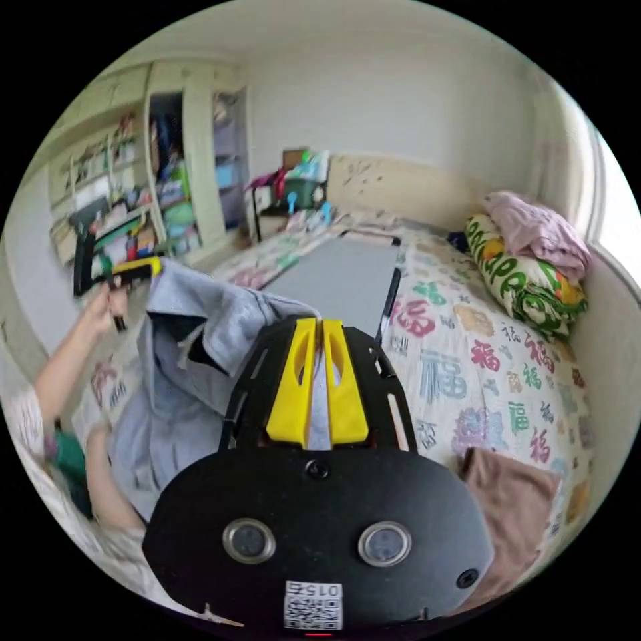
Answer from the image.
Does the spot at pixel (424,195) appear deeper in the image than the spot at pixel (336,427)?
A: Yes
B: No
Answer: A: Yes
Does the spot at pixel (395,199) appear deeper in the image than the spot at pixel (465,303)?
A: No
B: Yes
Answer: B: Yes
Does the spot at pixel (465,280) appear deeper in the image than the spot at pixel (440,230)?
A: Yes
B: No
Answer: B: No
Please estimate how far the spot at pixel (465,303) lies from the spot at pixel (440,230).
A: 1.3 feet
B: 7.1 feet
C: 4.0 feet
D: 2.2 feet
Answer: C: 4.0 feet
Distance of the spot at pixel (316,207) from the lens?
A: 5.4 feet
B: 8.5 feet
Answer: A: 5.4 feet
